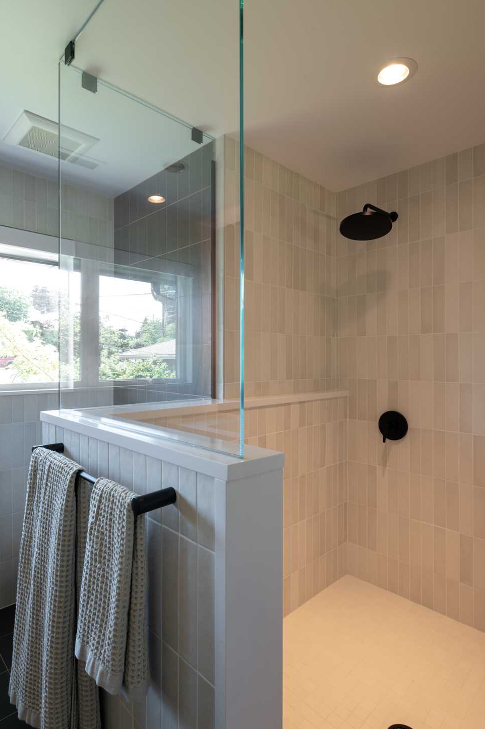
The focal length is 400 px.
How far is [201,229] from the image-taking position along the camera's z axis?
53.6 inches

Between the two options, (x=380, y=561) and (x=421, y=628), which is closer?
(x=421, y=628)

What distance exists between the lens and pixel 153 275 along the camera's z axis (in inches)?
52.8

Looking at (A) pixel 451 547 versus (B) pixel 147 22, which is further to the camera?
(A) pixel 451 547

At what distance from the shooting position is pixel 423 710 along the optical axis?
1.48 m

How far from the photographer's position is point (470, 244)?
1969 millimetres

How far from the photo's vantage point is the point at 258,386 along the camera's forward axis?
2017mm

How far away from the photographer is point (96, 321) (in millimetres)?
1365

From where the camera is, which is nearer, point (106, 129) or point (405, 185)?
point (106, 129)

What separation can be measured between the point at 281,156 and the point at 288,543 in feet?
6.49

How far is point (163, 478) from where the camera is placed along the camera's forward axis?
32.9 inches

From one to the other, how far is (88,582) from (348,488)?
75.5 inches

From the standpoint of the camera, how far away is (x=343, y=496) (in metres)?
2.45

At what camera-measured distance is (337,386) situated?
2.50 metres

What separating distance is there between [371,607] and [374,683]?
1.75ft

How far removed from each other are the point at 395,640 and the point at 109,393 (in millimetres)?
1749

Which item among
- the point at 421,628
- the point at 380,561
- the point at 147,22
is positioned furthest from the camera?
the point at 380,561

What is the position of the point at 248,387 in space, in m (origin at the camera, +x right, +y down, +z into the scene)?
(0.03, 0.12, 1.97)

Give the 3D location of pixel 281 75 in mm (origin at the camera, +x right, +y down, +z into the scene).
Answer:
(143, -1058, 1477)

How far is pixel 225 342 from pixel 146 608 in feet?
2.43

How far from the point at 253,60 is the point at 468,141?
115cm

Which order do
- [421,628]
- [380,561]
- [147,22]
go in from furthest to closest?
[380,561] > [421,628] > [147,22]

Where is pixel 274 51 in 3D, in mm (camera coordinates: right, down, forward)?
(106, -1055, 1359)
